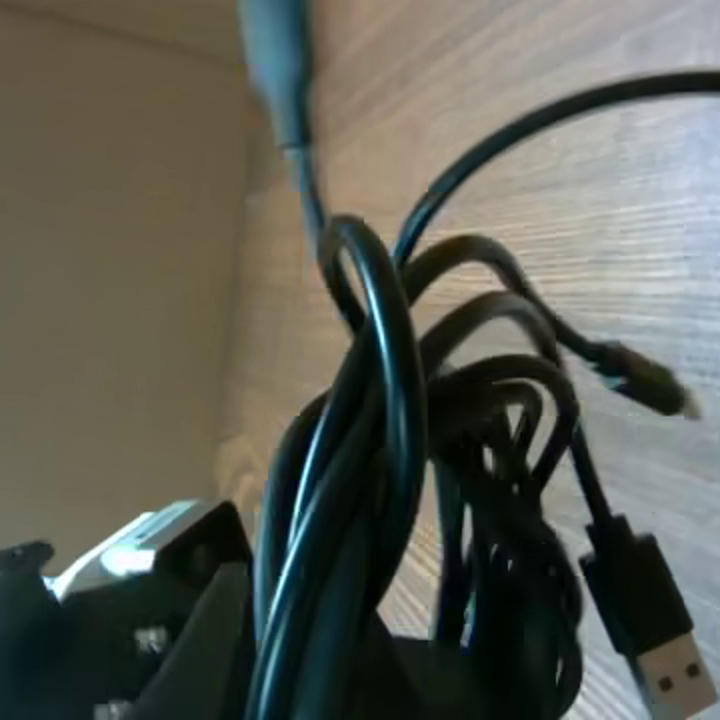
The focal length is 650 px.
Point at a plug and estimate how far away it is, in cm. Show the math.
Pixel: (635, 593)
Edges: (608, 635), (683, 601)
Apparent size = sqrt((683 - 608)^2 + (635 - 601)^2) = 82 px
Physical size ≈ 1.5 cm
Depth = focal length * physical size / apparent size = 650 * 1.5 / 82 = 11.9 cm
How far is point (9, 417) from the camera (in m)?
0.781
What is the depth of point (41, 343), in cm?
77.4
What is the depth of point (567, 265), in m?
0.258
